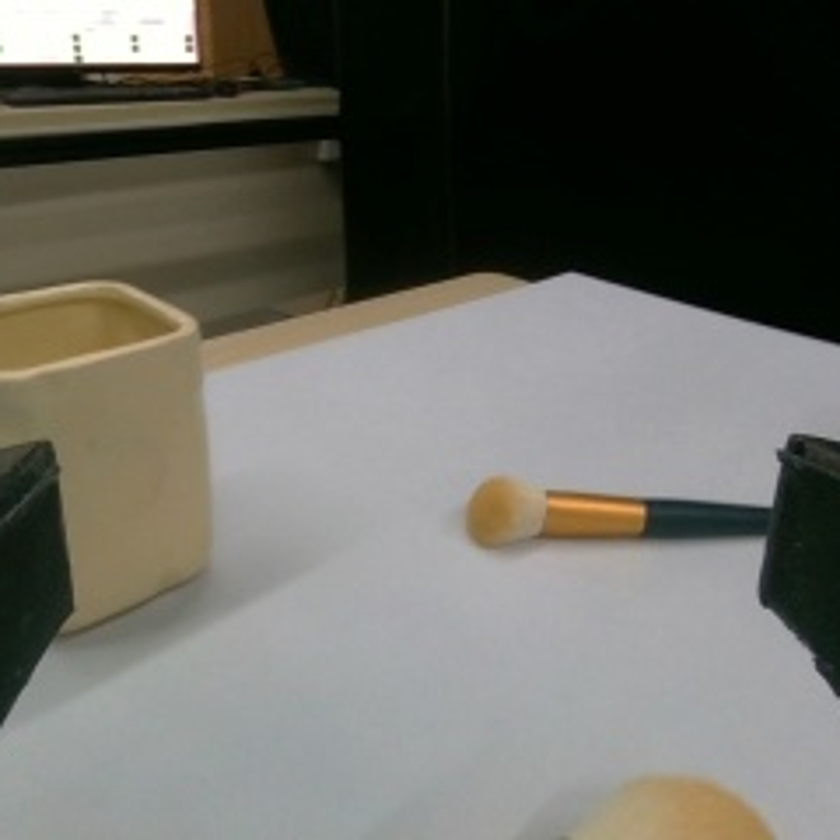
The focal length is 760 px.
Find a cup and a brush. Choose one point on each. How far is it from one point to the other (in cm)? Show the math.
Cup: pixel (85, 365), depth: about 24.1 cm
Brush: pixel (516, 512), depth: about 33.1 cm
Offset across the image: about 16.7 cm
Depth offset = 33.1 - 24.1 = 9.0 cm
Distance = sqrt(offset across the image^2 + depth offset^2) = sqrt(16.7^2 + 9.0^2) = 19.0 cm
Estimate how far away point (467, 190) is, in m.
1.54
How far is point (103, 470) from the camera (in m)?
0.26
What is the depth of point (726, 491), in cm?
38.4
